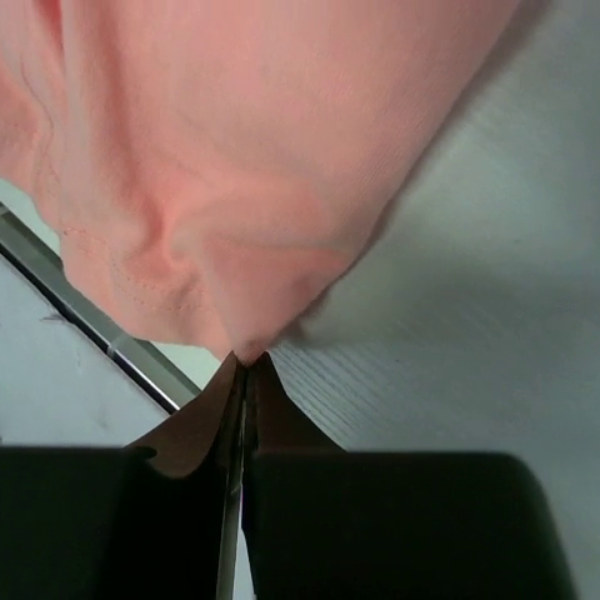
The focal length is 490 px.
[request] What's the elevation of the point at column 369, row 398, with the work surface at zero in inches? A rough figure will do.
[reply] It's 0 inches up.
